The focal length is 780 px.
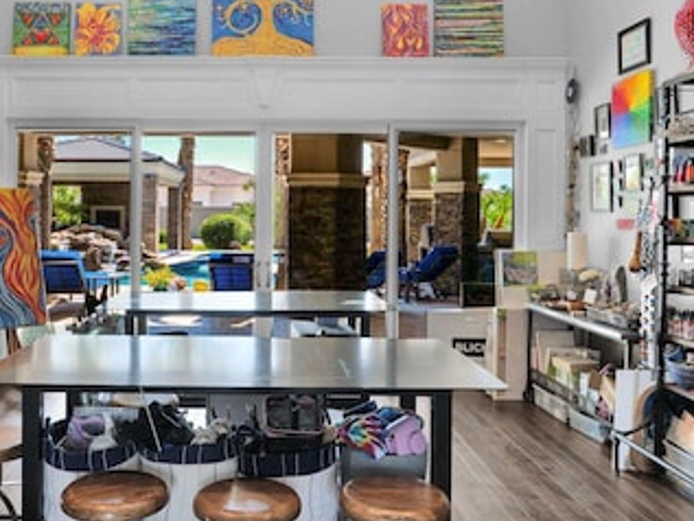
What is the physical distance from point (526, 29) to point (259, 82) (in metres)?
2.47

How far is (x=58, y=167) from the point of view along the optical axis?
7032mm

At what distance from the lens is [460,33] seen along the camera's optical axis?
7132 millimetres

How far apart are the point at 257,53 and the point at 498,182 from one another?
2.50 metres

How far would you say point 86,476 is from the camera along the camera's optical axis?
8.52 feet

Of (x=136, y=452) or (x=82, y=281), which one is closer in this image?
(x=136, y=452)

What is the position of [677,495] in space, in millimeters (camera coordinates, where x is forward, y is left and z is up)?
(4463, -1743, -1252)

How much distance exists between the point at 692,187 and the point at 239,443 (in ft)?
9.52

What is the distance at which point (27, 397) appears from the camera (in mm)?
2671

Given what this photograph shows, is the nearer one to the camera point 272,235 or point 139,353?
point 139,353

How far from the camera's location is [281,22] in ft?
22.8

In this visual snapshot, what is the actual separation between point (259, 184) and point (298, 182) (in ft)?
2.08

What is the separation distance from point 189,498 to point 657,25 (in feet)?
15.3

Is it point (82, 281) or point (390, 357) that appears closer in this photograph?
point (390, 357)

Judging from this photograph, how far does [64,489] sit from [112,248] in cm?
480

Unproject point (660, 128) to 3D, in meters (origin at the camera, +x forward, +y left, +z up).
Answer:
(4.65, -1.76, 0.76)

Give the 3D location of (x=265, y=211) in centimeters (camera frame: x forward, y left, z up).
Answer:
(721, 77, 46)

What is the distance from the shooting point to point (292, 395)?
2771 millimetres

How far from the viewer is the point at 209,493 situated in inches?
98.8

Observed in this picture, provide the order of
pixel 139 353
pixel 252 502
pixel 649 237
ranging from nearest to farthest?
pixel 252 502 → pixel 139 353 → pixel 649 237

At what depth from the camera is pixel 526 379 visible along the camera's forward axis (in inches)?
261

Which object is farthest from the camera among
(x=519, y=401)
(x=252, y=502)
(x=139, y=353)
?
(x=519, y=401)

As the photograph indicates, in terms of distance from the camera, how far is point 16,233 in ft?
13.6
